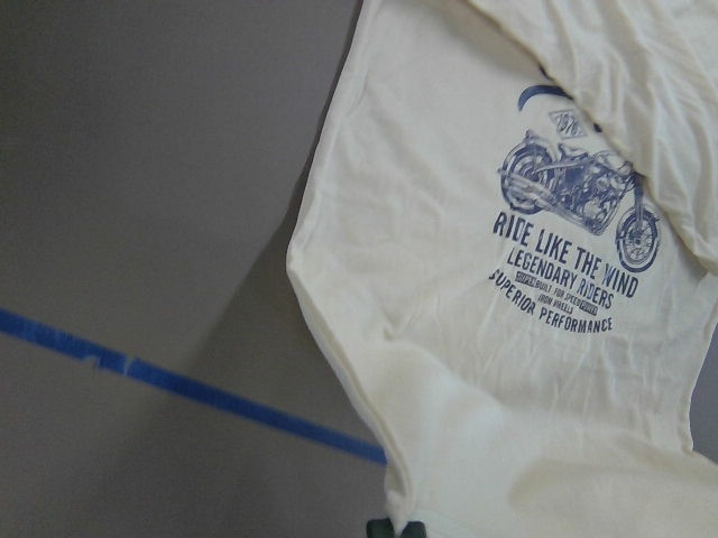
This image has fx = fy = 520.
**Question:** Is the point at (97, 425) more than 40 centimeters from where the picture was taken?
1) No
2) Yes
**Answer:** 1

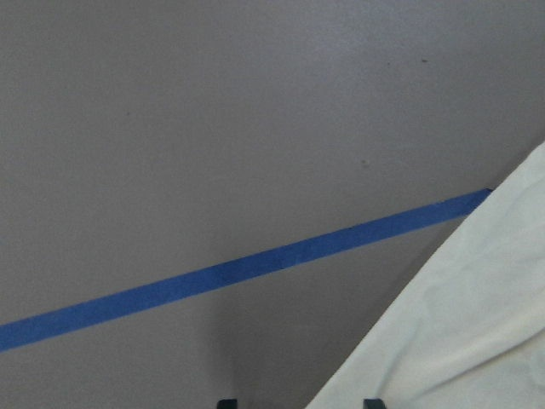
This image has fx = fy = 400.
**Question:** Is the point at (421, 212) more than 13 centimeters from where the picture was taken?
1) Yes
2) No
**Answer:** 1

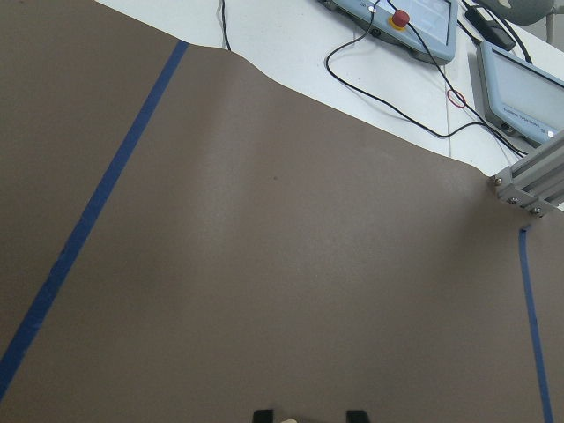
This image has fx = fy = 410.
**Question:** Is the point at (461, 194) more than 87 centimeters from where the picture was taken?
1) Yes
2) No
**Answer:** 2

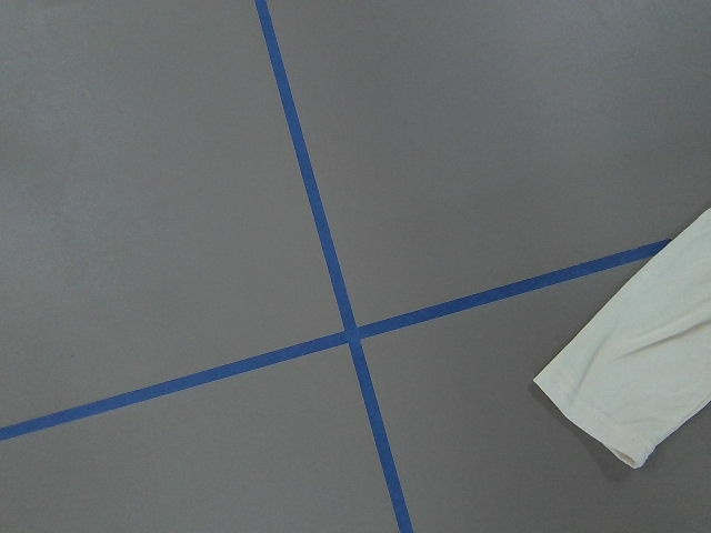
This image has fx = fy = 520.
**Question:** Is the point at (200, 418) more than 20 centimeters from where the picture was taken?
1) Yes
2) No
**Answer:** 1

